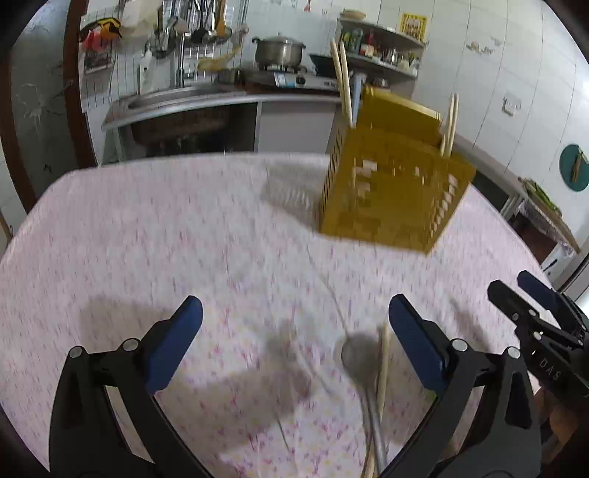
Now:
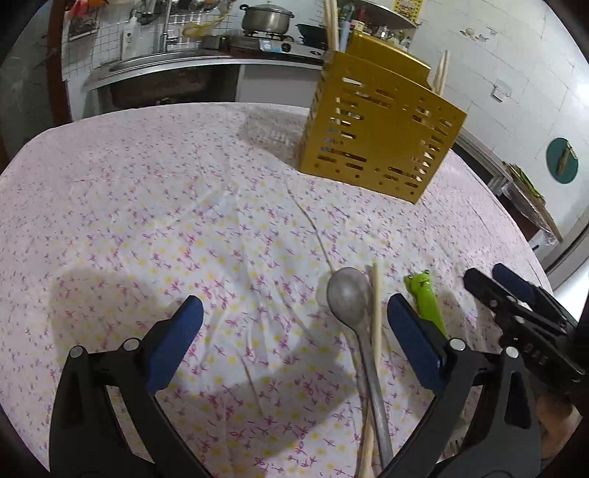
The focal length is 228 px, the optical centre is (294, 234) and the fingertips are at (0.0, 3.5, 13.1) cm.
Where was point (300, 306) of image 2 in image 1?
[319, 365]
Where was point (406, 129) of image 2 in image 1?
[418, 191]
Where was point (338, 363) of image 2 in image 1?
[348, 409]
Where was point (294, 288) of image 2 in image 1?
[315, 351]
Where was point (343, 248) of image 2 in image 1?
[358, 311]
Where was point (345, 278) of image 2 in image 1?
[357, 342]
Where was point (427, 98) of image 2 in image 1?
[436, 160]
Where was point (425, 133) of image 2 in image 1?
[435, 192]
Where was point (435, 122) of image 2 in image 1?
[445, 179]
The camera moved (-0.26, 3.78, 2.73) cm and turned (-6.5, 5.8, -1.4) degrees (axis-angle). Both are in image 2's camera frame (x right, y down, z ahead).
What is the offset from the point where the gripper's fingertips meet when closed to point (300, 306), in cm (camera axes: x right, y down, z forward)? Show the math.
In image 1: (319, 365)
Lens distortion: too large to triangulate
Estimated depth ≈ 13.7 cm
Right of the camera ≈ 0.4 cm
Down from the camera ≈ 4.5 cm
Offset = (right, down, depth) - fingertips = (0.4, 4.5, 13.7) - (0.0, 3.5, 13.1) = (0.4, 1.0, 0.6) cm
Between the fingers? maybe
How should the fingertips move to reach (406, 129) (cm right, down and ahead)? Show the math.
In image 1: (418, 191)
Lens distortion: too large to triangulate
Estimated depth ≈ 18.6 cm
Right of the camera ≈ 11.0 cm
Down from the camera ≈ -10.2 cm
Offset = (right, down, depth) - fingertips = (11.0, -10.2, 18.6) - (0.0, 3.5, 13.1) = (11.0, -13.7, 5.5) cm
Between the fingers? no
